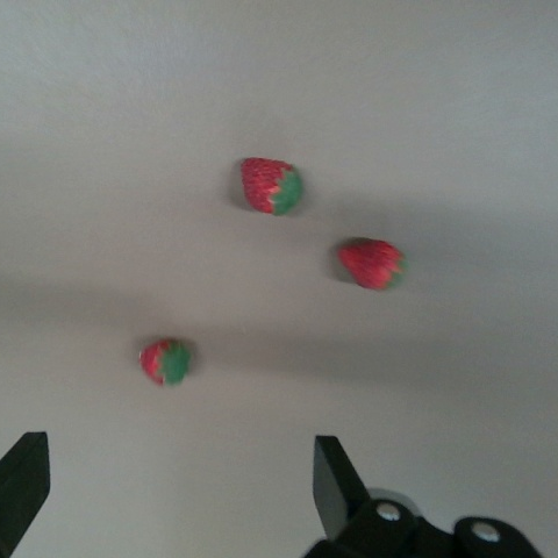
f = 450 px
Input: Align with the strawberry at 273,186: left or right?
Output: Right.
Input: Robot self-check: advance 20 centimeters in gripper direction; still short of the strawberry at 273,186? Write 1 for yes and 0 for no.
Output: 0
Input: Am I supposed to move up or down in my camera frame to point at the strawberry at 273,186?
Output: Up.
